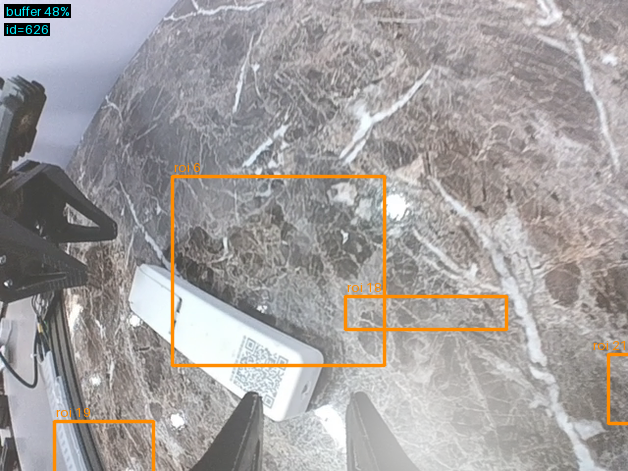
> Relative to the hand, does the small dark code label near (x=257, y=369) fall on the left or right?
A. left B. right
A
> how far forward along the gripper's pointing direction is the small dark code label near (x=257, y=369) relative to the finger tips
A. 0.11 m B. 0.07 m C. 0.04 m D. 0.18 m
C
